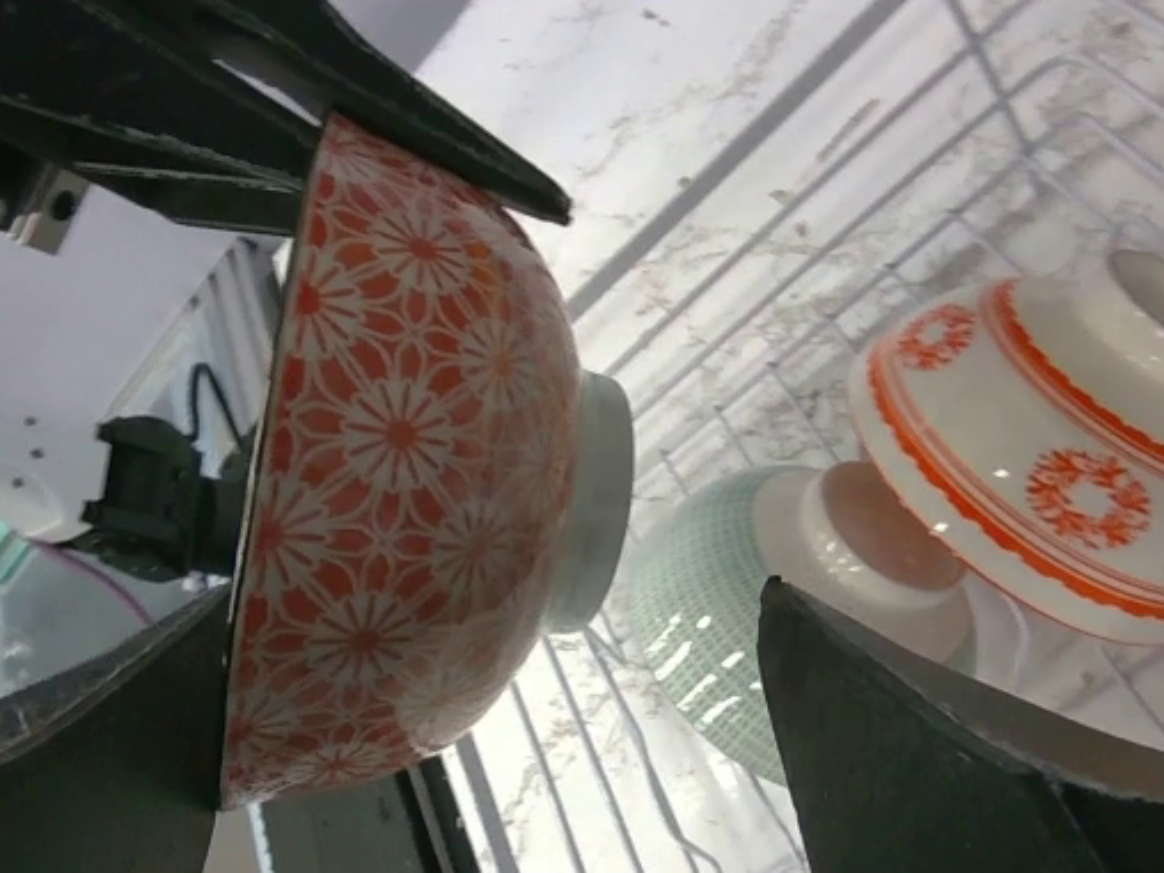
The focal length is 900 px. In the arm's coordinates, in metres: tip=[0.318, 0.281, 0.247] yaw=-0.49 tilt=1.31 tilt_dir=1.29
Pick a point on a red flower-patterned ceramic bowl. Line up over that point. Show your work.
Red flower-patterned ceramic bowl: at (441, 486)
Going straight down, the gripper lands at: (925, 724)
Gap right in the image ≈ 0.021 m (measured parallel to the ground, though from here the point appears left of the landing spot)
Gap up in the image ≈ 0.005 m
Image right, in the arm's axes = (cos(yaw), sin(yaw)) = (cos(-0.49), sin(-0.49)) = (0.882, -0.471)
Image up, in the arm's axes = (-sin(yaw), cos(yaw)) = (0.471, 0.882)
Move = gap right × image right + gap up × image up = 0.021 × (0.882, -0.471) + 0.005 × (0.471, 0.882) = (0.021, -0.005) m
Goal = tip + move = (0.318, 0.281) + (0.021, -0.005) = (0.339, 0.276) m
Length of the move = √(0.021² + (-0.005)²) = 0.022 m
Lined up to begin with (within 0.02 m)? 0.022 ≥ 0.02, so no
